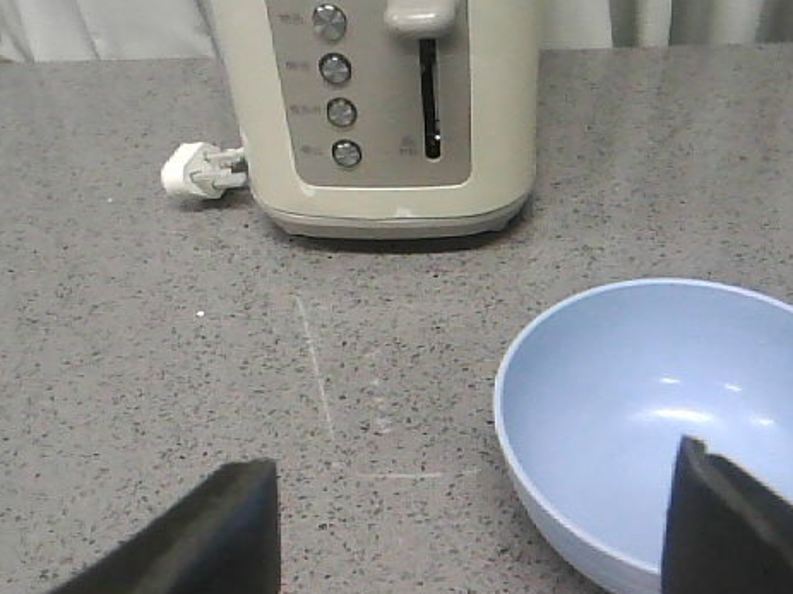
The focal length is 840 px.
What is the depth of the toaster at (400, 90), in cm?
38.0
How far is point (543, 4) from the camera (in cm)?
60.6
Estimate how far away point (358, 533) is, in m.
0.307
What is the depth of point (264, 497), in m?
0.102
